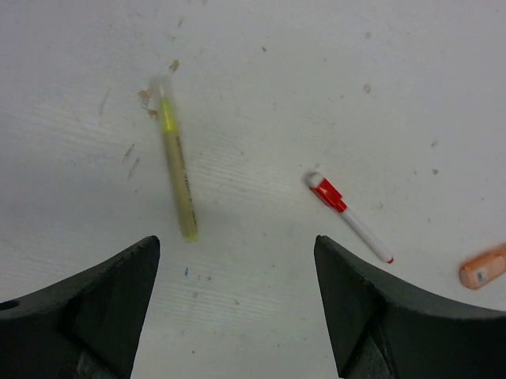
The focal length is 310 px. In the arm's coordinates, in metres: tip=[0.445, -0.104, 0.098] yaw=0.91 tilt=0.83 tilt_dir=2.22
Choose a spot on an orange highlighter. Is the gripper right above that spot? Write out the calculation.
Orange highlighter: pixel (480, 270)
Spot straight below the gripper: (214, 218)
Offset right in the picture ~ 0.263 m
Offset up in the picture ~ -0.061 m
Picture right, in the arm's axes = (cos(yaw), sin(yaw)) = (cos(0.91), sin(0.91)) = (0.614, 0.790)
Picture up, in the arm's axes = (-sin(yaw), cos(yaw)) = (-0.790, 0.614)
Move = offset right * picture right + offset up * picture up = 0.263 * (0.614, 0.790) + (-0.061) * (-0.790, 0.614) = (0.210, 0.170) m
Goal = tip + move = (0.445, -0.104) + (0.210, 0.170) = (0.655, 0.066) m
Distance to move = sqrt(0.210**2 + 0.170**2) = 0.270 m
Lined up (within 0.02 m)? 0.270 >= 0.02, so no
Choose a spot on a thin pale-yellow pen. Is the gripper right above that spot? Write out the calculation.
Thin pale-yellow pen: pixel (160, 87)
Spot straight below the gripper: (214, 218)
Offset right in the picture ~ -0.038 m
Offset up in the picture ~ 0.095 m
Picture right, in the arm's axes = (cos(yaw), sin(yaw)) = (cos(0.91), sin(0.91)) = (0.614, 0.790)
Picture up, in the arm's axes = (-sin(yaw), cos(yaw)) = (-0.790, 0.614)
Move = offset right * picture right + offset up * picture up = -0.038 * (0.614, 0.790) + 0.095 * (-0.790, 0.614) = (-0.098, 0.028) m
Goal = tip + move = (0.445, -0.104) + (-0.098, 0.028) = (0.347, -0.076) m
Distance to move = sqrt((-0.098)**2 + 0.028**2) = 0.102 m
Lined up (within 0.02 m)? 0.102 >= 0.02, so no
